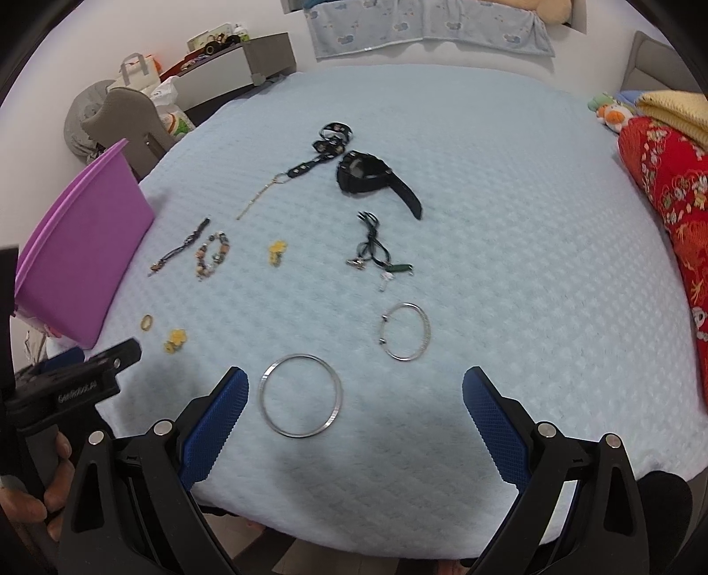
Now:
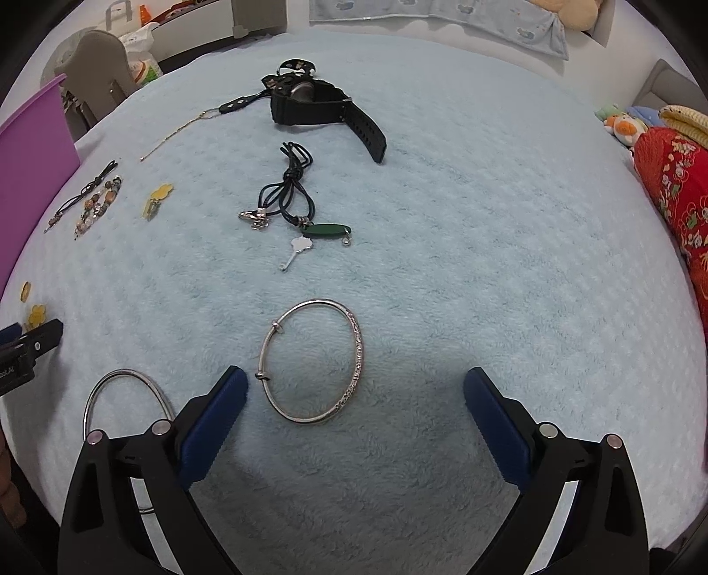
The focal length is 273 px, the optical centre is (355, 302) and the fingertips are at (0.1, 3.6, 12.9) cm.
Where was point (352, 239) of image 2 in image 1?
[413, 271]
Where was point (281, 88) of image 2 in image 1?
[344, 167]
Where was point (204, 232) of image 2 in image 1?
[327, 274]
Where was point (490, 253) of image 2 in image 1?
[487, 269]
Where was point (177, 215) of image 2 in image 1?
[301, 263]
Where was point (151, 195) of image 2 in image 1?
[269, 248]
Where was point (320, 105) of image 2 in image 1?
[372, 178]
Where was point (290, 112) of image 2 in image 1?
[354, 185]
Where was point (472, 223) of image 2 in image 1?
[476, 251]
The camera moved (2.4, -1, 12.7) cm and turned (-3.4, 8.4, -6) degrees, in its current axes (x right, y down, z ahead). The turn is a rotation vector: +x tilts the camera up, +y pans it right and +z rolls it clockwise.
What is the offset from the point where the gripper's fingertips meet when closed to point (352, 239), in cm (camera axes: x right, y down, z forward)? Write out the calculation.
Match in image 1: (413, 271)
Lens distortion: too large to triangulate
Depth ≈ 13.7 cm
Right of the camera = (x − centre x) × depth ÷ focal length = (352 − 355) × 13.7 ÷ 273 = -0.2 cm
Down from the camera = (y − centre y) × depth ÷ focal length = (239 − 302) × 13.7 ÷ 273 = -3.2 cm
Offset = (right, down, depth) − fingertips = (-0.2, -3.2, 13.7) − (0.1, 3.6, 12.9) = (-0.3, -6.8, 0.8) cm
If I closed now, would that point be between the fingertips? no
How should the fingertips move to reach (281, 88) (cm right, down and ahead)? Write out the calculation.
Match in image 1: (344, 167)
Lens distortion: too large to triangulate
Depth ≈ 17.0 cm
Right of the camera ≈ -6.2 cm
Down from the camera ≈ -18.0 cm
Offset = (right, down, depth) − fingertips = (-6.2, -18.0, 17.0) − (0.1, 3.6, 12.9) = (-6.3, -21.6, 4.1) cm
If I closed now, would that point be between the fingertips? no
